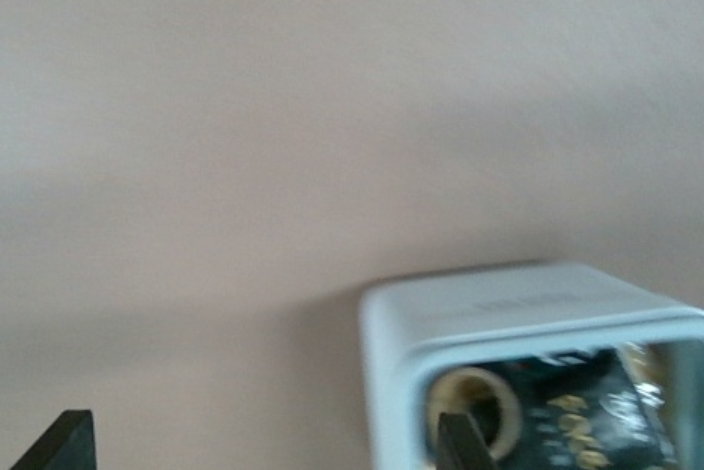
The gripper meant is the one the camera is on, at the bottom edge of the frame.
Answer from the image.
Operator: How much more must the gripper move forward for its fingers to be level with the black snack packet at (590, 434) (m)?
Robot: around 0.081 metres
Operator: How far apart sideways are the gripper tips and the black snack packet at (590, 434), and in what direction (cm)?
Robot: right 13.3 centimetres
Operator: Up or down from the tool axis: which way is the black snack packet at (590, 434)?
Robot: down
